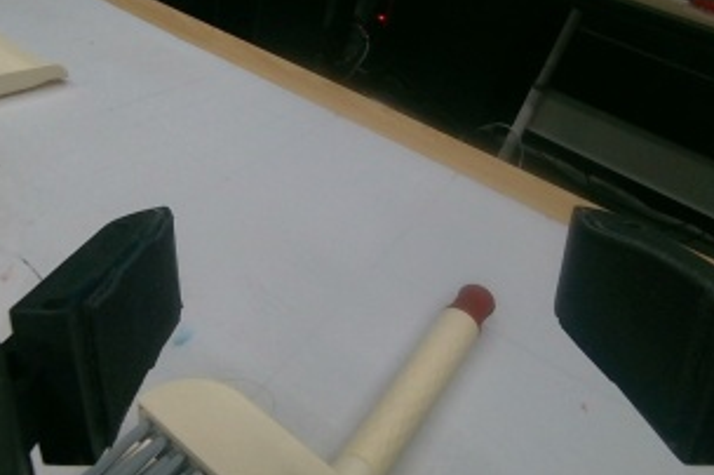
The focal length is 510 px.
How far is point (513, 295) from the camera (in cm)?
32.3
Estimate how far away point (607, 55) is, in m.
1.411
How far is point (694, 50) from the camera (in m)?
0.913
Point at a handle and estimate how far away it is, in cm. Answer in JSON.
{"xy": [374, 445], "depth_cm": 21.1}
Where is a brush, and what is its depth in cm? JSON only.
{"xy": [205, 452], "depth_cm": 18.4}
